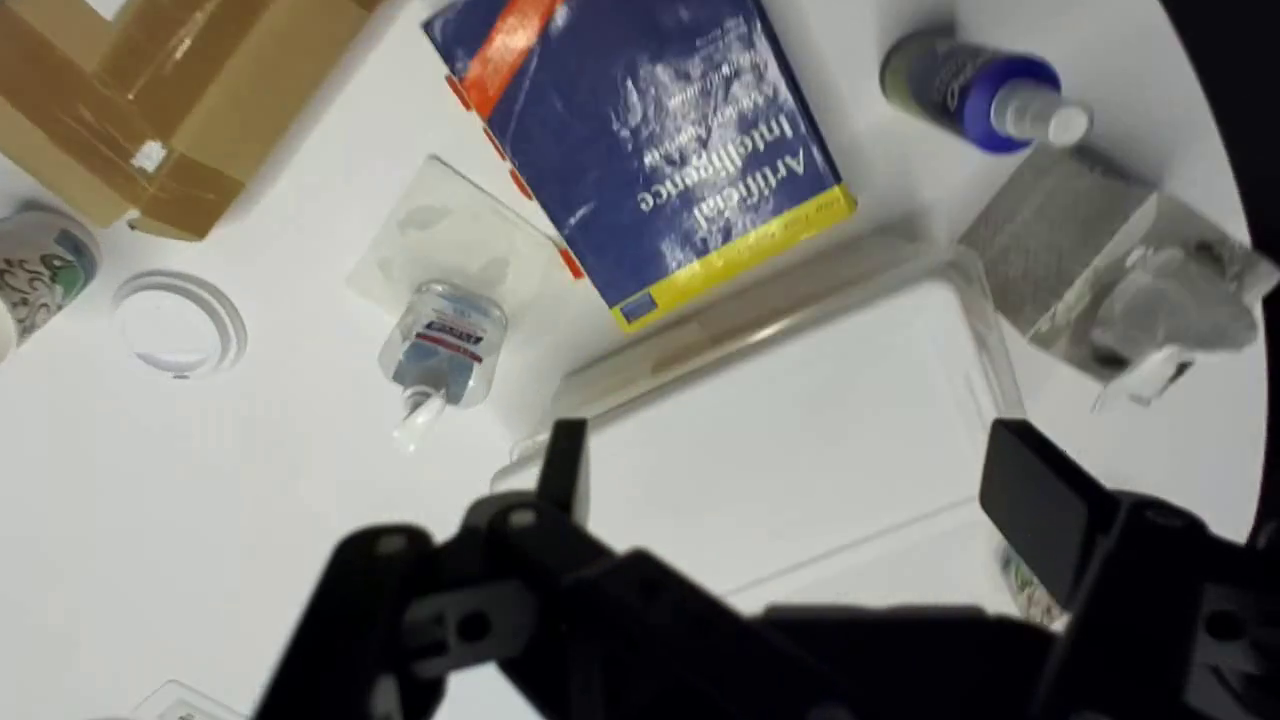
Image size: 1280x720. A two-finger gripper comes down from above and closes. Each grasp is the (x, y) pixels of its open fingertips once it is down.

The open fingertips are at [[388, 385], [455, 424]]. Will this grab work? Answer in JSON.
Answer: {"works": true}

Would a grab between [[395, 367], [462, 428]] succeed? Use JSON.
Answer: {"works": true}

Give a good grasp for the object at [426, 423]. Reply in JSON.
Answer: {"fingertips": [[406, 376], [455, 414]]}

